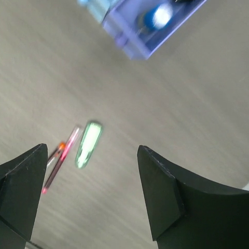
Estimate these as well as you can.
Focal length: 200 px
[request] How far away along the pointing direction is the blue-capped bottle @ column 157, row 15 from the gripper fingertips (centimetres)? Just the number.
[reply] 18.5
[request] For the blue-capped bottle @ column 157, row 15, what's the left/right correction for the gripper (centimetres)? Just the number. Use signs: + is left.
[reply] -7.9
